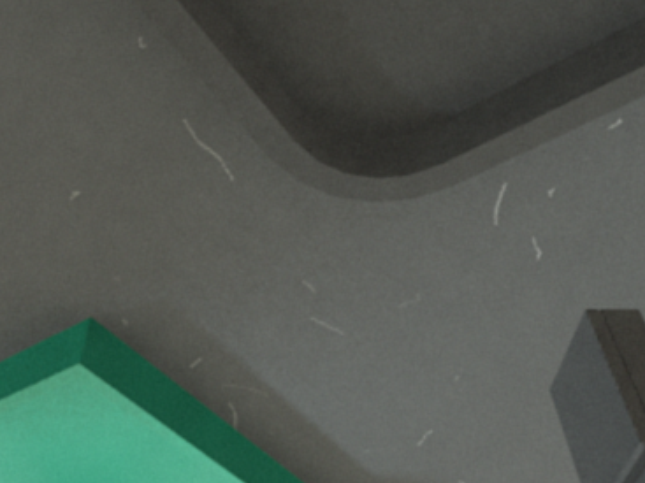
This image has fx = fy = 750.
Given the spot at pixel [4, 180] and the spot at pixel [426, 383], return the one farther from the camera.
(A) the spot at pixel [426, 383] (B) the spot at pixel [4, 180]
Answer: (A) the spot at pixel [426, 383]
Let me know the depth of the tray @ [79, 469].
(A) 410 millimeters (B) 264 millimeters
Answer: (B) 264 millimeters
Along the viewing direction, how far away is the spot at pixel [248, 280]?
(A) 346 millimeters (B) 203 millimeters
Answer: (B) 203 millimeters
The spot at pixel [241, 2] nearer to the lens than the spot at pixel [605, 136]?
(A) Yes (B) No
Answer: (A) Yes
What's the camera depth reading for the spot at pixel [37, 41]?
(A) 344 millimeters (B) 228 millimeters (C) 99 millimeters (D) 150 millimeters
Answer: (D) 150 millimeters
What depth would a depth sensor at the camera report for the spot at pixel [561, 469]?
(A) 182 millimeters (B) 80 millimeters (C) 120 millimeters (D) 275 millimeters
Answer: (D) 275 millimeters
